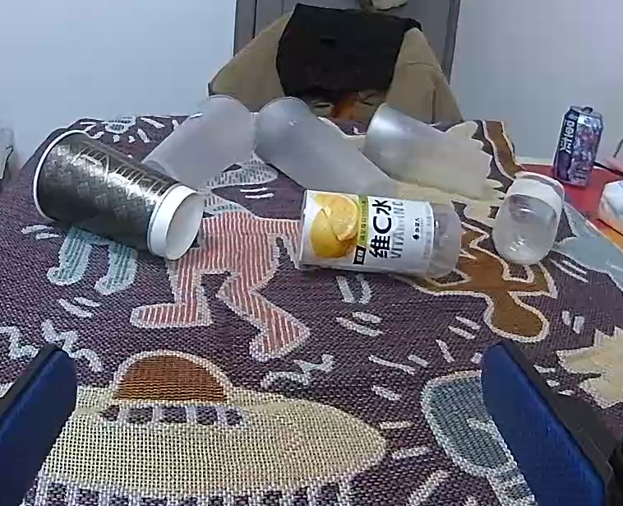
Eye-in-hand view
the surface at (x=366, y=1) distance to camera: 168.6 centimetres.
measured depth of the surface at (x=35, y=155): 52.6 centimetres.
the surface at (x=334, y=17) or the surface at (x=43, y=410) in front: The surface at (x=43, y=410).
viewer distance to the surface at (x=88, y=386): 28.0 centimetres.
the surface at (x=334, y=17) → the surface at (x=366, y=1) length: 67.3 centimetres.
depth to the surface at (x=66, y=170): 38.8 centimetres.
